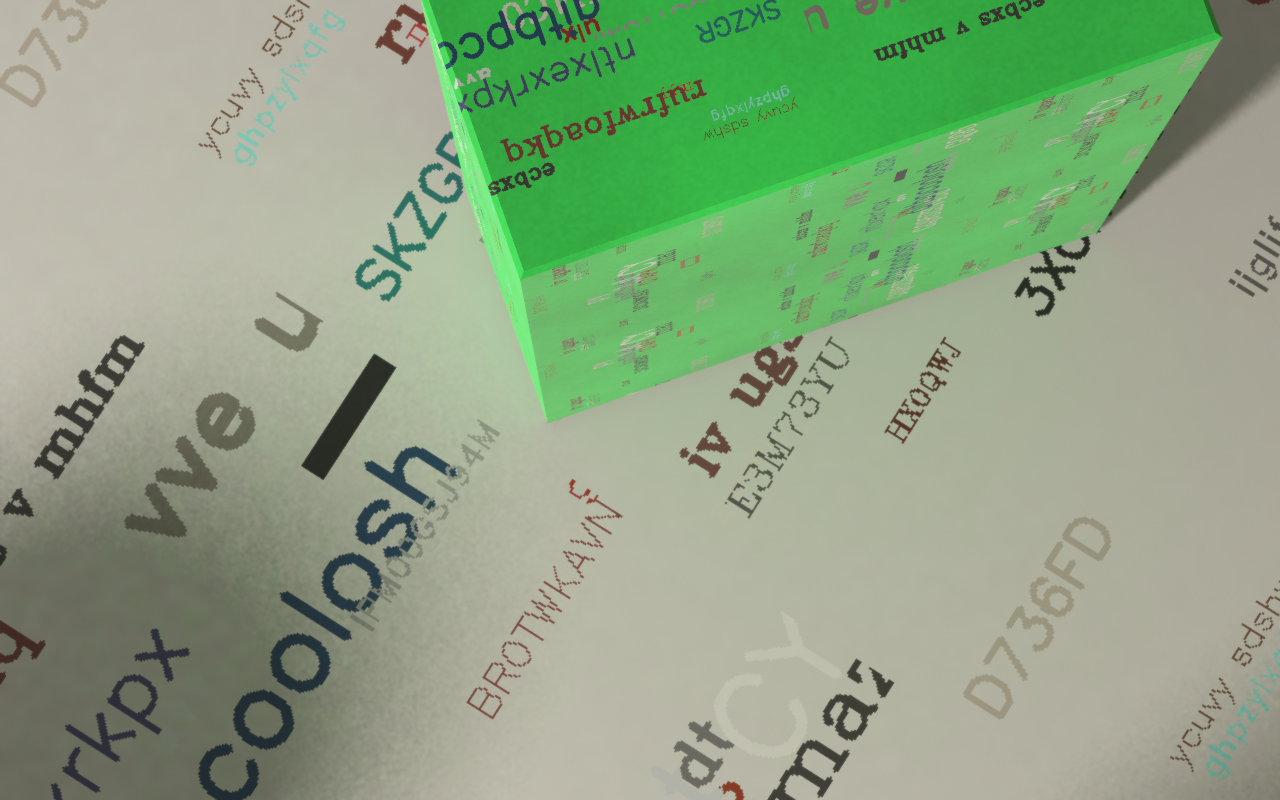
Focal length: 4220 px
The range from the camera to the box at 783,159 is 0.53 m.
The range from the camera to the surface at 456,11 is 0.53 m.
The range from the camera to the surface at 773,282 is 0.61 m.
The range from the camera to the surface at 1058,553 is 0.68 m.
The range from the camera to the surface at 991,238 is 0.65 m.
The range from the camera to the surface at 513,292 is 0.59 m.
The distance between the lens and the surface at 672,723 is 0.67 m.
